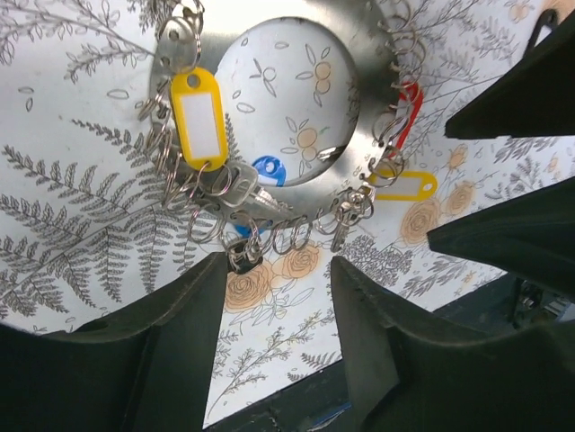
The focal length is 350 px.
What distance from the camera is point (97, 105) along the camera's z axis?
0.152 meters

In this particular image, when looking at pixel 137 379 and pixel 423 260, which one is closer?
pixel 137 379

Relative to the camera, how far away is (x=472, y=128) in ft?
0.639

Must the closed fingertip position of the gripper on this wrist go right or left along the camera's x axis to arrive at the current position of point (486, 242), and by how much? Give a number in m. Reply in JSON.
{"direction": "right", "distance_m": 0.087}

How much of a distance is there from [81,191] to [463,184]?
0.266 metres

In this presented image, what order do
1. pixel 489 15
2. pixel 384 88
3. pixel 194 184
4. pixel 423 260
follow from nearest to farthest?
pixel 194 184, pixel 384 88, pixel 489 15, pixel 423 260

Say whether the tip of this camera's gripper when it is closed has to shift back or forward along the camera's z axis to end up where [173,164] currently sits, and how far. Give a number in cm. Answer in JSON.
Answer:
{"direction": "forward", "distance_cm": 2.4}

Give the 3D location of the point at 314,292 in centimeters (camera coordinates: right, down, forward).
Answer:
(2.5, 5.3, 25.6)

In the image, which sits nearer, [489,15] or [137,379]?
[137,379]

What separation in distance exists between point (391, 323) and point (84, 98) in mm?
149

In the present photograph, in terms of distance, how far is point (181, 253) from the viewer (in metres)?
0.197

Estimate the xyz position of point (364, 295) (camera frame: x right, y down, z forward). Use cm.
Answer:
(2.3, 2.1, 9.7)

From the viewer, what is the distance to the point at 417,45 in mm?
210

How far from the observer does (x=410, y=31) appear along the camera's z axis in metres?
0.204

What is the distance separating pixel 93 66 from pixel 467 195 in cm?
27.6

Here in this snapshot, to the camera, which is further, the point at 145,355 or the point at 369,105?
the point at 369,105

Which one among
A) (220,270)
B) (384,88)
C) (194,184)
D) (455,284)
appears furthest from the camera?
(455,284)

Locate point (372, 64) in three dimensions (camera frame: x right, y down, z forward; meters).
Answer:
(0.052, -0.087, 0.197)

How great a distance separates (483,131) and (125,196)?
0.637 feet

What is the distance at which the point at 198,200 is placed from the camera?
0.187 m

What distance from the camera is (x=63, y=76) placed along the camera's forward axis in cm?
14.3

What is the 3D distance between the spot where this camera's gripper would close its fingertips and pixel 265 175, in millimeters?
67

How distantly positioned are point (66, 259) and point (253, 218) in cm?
9.8

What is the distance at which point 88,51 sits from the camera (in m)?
0.143

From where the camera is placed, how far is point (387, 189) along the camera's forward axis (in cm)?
24.5

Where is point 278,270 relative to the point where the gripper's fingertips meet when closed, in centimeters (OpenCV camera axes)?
(0.0, 1.6, 8.3)

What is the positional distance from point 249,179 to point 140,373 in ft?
0.459
